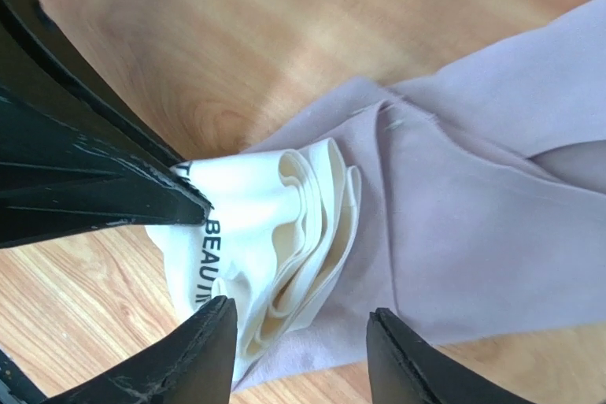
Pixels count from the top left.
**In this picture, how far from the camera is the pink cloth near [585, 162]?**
6.0 inches

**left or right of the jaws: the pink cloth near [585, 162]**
right

